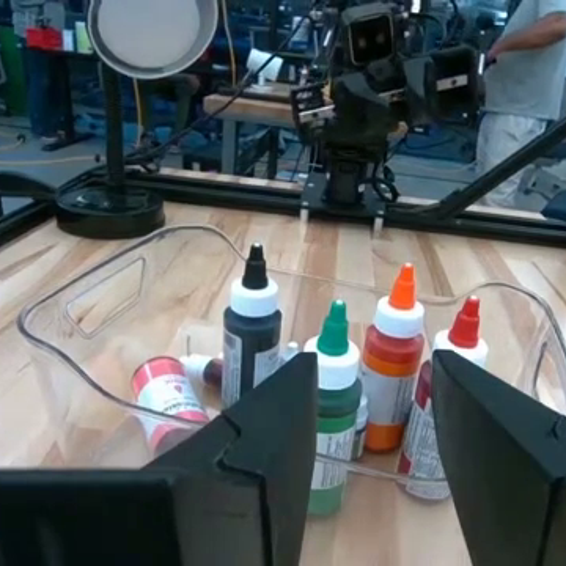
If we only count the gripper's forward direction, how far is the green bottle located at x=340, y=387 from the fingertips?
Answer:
Something like 0.119 m.
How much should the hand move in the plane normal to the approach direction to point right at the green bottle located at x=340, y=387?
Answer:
The gripper should go 0.007 m to the left and 0.074 m down.
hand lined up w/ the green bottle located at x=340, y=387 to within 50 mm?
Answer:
No
